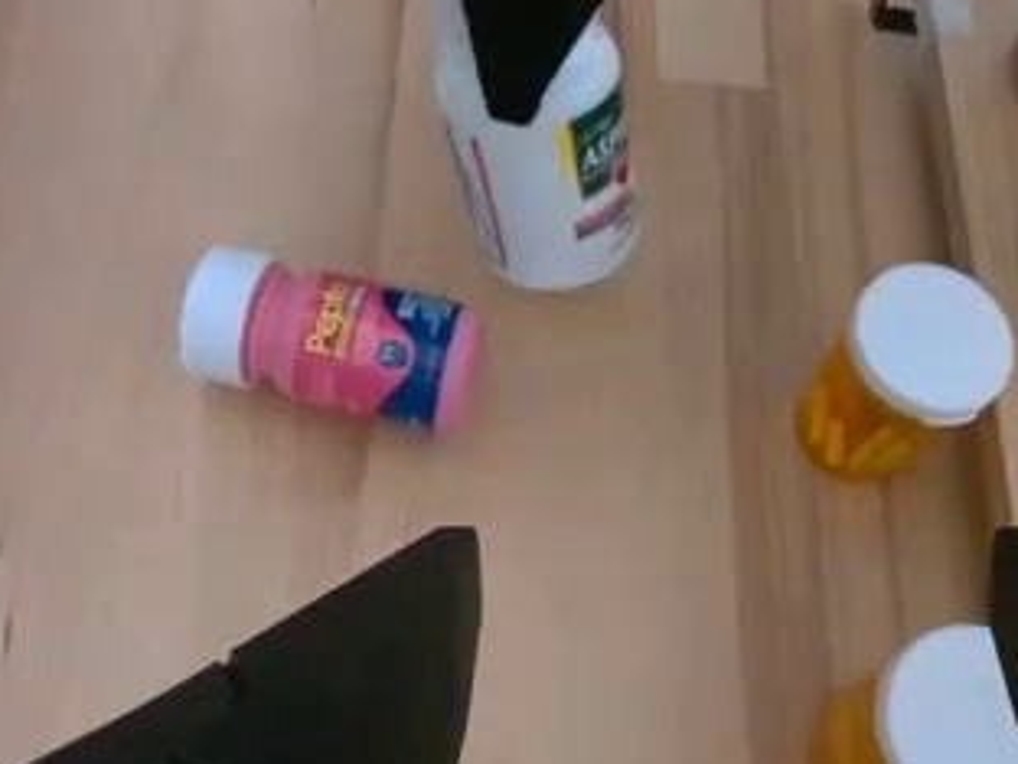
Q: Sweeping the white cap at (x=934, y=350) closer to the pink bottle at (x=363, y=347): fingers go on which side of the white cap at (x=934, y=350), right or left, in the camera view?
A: right
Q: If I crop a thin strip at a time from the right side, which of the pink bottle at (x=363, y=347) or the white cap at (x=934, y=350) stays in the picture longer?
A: the pink bottle
